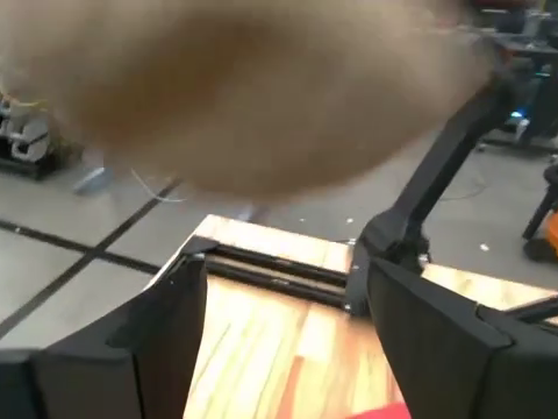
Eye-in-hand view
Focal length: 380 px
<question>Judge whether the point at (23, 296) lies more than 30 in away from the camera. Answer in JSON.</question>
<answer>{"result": true}</answer>
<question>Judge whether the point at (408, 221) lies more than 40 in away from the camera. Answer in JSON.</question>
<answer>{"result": false}</answer>
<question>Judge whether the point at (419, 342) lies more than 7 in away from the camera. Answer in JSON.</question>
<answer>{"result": false}</answer>
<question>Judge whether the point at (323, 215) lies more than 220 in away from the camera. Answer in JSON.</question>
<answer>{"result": false}</answer>
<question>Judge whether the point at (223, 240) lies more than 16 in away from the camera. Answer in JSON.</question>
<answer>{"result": true}</answer>
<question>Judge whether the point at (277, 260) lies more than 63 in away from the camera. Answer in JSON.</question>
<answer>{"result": false}</answer>
